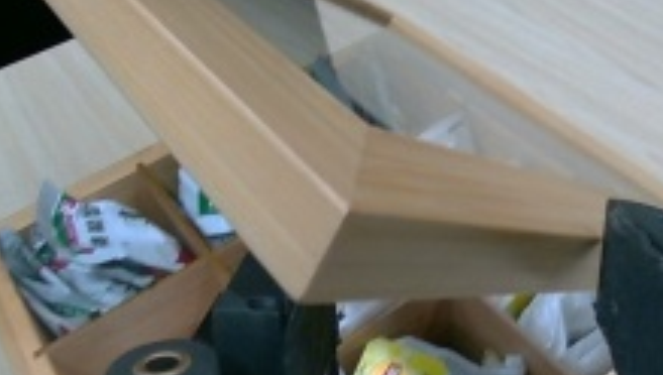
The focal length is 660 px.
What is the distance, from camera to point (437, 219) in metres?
0.076

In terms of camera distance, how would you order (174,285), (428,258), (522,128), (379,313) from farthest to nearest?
1. (522,128)
2. (174,285)
3. (379,313)
4. (428,258)

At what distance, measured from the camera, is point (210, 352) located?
0.071 meters

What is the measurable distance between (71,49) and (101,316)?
33.7 centimetres

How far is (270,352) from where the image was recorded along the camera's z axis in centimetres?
7.1

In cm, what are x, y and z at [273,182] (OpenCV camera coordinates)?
(-0.6, 0.0, 7.2)

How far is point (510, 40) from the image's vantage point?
47.3cm

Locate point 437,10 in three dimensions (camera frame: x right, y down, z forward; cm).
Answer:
(8.4, -13.8, 51.2)

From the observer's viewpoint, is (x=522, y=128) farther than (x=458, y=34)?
No

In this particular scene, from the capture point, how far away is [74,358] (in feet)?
0.858

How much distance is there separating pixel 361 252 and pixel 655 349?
38mm

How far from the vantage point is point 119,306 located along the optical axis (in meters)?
0.261

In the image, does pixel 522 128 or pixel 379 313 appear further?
pixel 522 128

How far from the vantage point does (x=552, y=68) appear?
444 millimetres

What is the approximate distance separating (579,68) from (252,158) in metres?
0.416

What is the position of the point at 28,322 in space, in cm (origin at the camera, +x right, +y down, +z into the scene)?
(-11.4, 5.2, 26.4)

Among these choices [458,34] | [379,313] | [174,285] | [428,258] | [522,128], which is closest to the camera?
[428,258]

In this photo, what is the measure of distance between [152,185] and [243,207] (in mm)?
246

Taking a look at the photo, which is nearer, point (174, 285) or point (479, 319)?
point (479, 319)

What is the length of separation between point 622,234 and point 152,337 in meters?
0.230

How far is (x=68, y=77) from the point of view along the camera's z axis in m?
0.510

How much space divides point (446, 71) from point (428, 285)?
25.5cm

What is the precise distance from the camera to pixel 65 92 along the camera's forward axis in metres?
0.499
